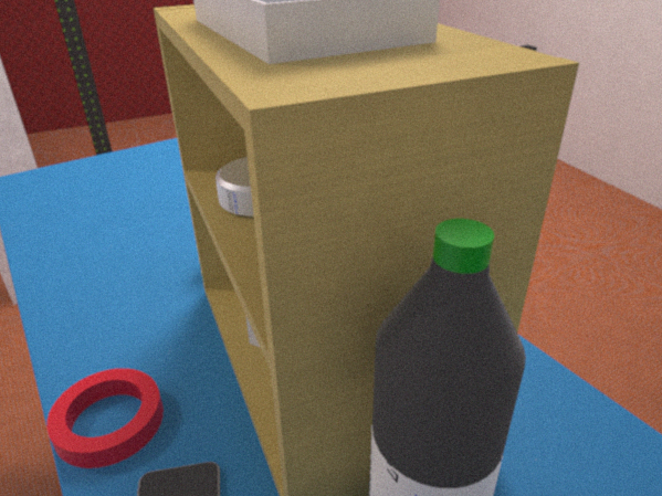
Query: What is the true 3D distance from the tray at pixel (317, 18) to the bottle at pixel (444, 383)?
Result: 238 millimetres
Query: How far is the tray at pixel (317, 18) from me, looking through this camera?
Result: 340 millimetres
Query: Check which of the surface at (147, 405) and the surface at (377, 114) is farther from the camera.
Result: the surface at (147, 405)
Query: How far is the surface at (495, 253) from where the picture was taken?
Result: 384 millimetres
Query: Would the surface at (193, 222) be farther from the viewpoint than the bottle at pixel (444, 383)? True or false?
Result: true
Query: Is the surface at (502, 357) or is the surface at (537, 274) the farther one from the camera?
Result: the surface at (537, 274)
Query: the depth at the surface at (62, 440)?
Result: 514 millimetres
